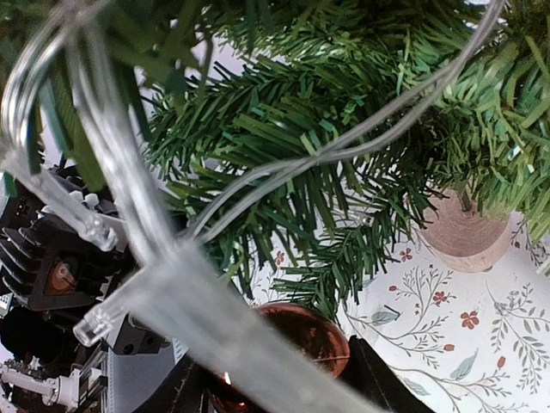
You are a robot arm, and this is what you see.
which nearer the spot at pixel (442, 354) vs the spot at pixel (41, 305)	The spot at pixel (41, 305).
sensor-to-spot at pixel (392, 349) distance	0.234 metres.
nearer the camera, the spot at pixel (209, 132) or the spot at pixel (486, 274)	The spot at pixel (209, 132).
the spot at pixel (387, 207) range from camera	0.135 metres.
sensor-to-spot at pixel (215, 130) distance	0.107 metres.
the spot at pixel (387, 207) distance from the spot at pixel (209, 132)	0.089 metres.
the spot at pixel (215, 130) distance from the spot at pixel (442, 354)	0.245 metres.
